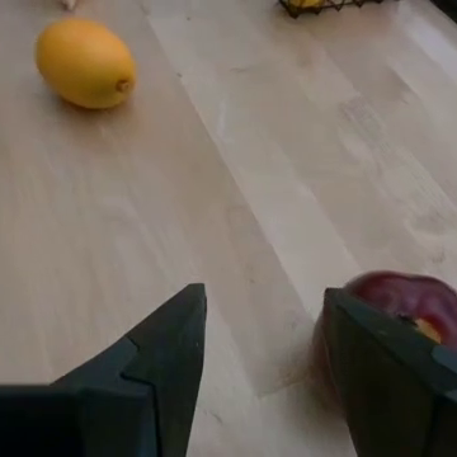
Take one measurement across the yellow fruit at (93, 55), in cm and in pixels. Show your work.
Physical span ~ 5.8 cm
Opposite edges: (57, 92), (115, 34)
Apparent span = sqrt((115 - 57)**2 + (92 - 34)**2) = 82 px
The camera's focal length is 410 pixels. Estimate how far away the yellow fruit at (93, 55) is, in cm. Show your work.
Depth = focal length * physical span / apparent span = 410 * 5.8 / 82 = 29.0 cm
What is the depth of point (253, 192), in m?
0.285
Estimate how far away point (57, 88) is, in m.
0.292
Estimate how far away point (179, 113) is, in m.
0.320
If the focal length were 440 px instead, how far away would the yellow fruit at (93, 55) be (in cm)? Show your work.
Depth = focal length * physical span / apparent span = 440 * 5.8 / 82 = 31.1 cm
